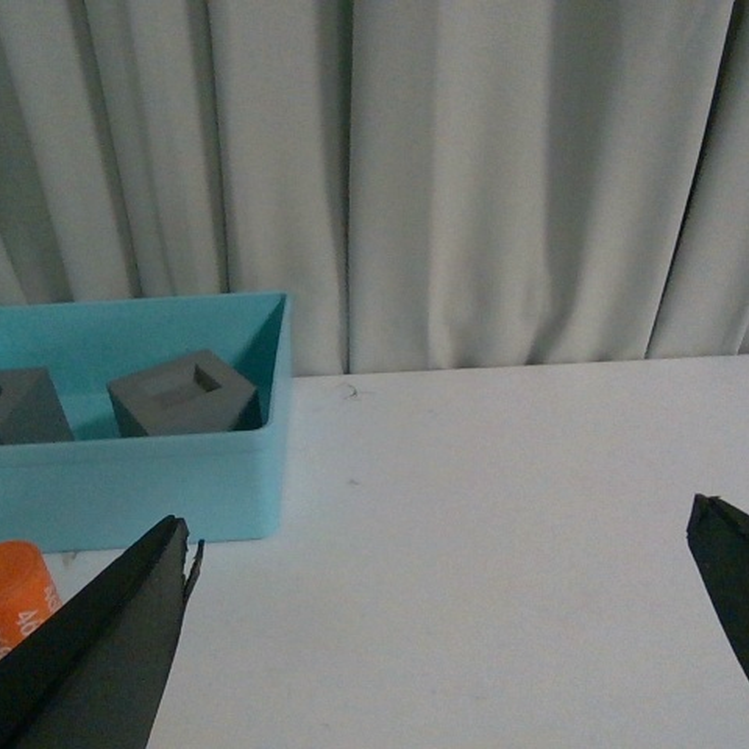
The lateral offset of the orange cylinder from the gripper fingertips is 20 cm left.
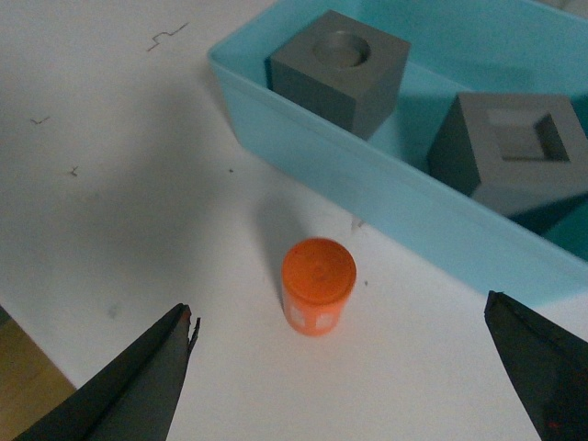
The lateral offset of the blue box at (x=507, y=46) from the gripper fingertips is 20 cm right.
